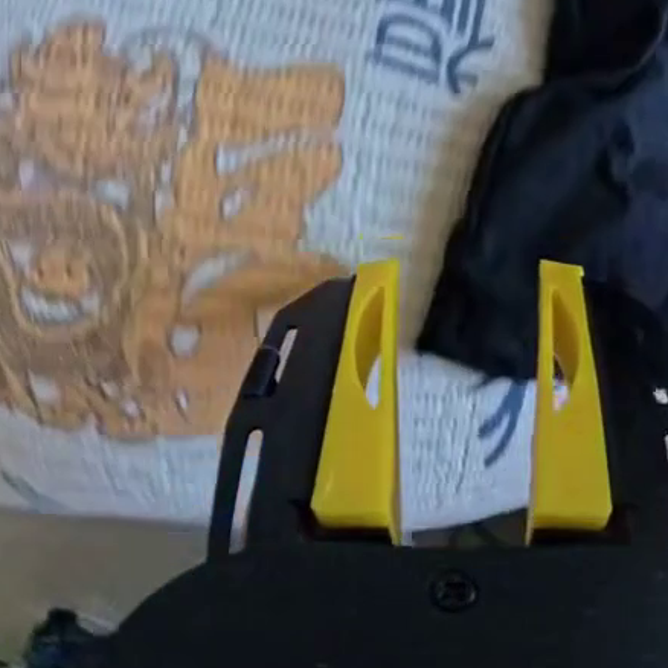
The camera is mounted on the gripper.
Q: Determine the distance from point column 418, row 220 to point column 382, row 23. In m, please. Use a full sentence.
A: The distance of point column 418, row 220 from point column 382, row 23 is about 0.093 m.
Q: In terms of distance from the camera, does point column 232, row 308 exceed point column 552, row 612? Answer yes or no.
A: yes
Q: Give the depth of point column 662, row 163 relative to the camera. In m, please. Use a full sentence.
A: The camera sees point column 662, row 163 at a depth of 0.201 m.
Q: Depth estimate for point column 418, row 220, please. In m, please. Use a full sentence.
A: The z-distance from the camera to point column 418, row 220 is 0.190 m.
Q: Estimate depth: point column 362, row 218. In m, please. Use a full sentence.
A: Point column 362, row 218 appears at a camera distance of 0.184 m.
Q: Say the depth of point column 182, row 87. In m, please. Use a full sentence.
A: Relative to the camera, point column 182, row 87 sits at a depth of 0.155 m.
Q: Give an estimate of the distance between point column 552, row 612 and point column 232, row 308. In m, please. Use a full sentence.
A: Measured in 3D, the distance from point column 552, row 612 to point column 232, row 308 is 0.159 m.
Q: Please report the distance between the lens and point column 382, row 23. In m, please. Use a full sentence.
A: Relative to the camera, point column 382, row 23 sits at a depth of 0.159 m.
